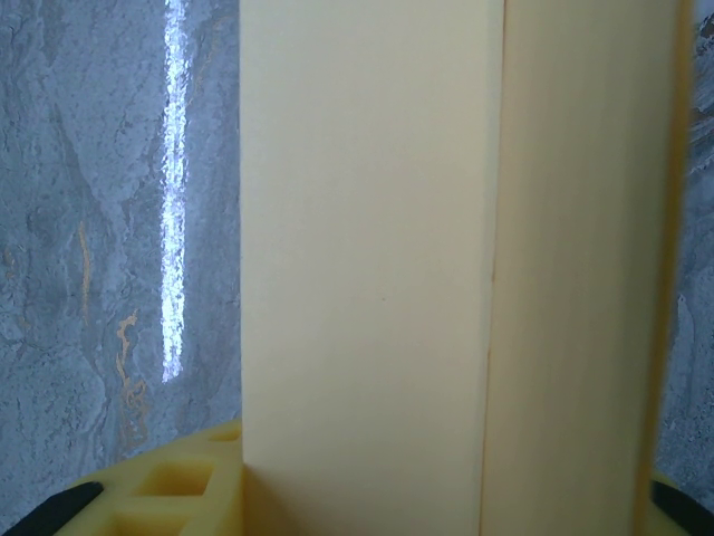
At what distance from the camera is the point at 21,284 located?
0.564ft

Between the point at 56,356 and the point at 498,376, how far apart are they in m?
0.185

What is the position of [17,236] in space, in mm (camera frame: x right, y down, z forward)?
(-135, -13, 170)

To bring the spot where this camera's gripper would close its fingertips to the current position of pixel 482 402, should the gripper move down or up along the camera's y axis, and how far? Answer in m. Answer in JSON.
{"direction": "up", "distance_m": 0.018}

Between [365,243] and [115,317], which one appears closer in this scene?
[365,243]

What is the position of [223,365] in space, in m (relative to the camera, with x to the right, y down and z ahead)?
(-0.054, 0.039, 0.173)

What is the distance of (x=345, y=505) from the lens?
63 mm

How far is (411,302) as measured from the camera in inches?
2.28

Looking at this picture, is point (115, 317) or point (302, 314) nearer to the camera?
point (302, 314)

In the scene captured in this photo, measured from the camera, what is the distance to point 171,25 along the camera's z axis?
163mm

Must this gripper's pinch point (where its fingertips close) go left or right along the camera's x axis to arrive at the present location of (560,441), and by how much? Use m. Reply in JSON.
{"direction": "right", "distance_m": 0.022}

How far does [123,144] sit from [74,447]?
0.124 m

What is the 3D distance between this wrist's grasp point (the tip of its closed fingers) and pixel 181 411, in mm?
111

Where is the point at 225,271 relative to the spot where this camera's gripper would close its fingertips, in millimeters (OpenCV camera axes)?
(-53, -34, 77)

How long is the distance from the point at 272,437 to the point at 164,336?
0.126 meters

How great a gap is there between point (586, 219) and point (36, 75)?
202mm

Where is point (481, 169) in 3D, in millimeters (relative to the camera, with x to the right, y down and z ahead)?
(15, -12, 55)

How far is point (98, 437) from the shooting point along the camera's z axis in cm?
17.6

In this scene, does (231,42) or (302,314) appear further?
(231,42)

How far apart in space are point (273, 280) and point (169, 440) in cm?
14.8

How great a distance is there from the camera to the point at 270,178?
0.061 metres

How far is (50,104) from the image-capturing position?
16.6 cm

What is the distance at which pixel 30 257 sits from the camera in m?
0.171

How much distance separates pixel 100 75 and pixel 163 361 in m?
0.113

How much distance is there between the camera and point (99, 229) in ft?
0.556
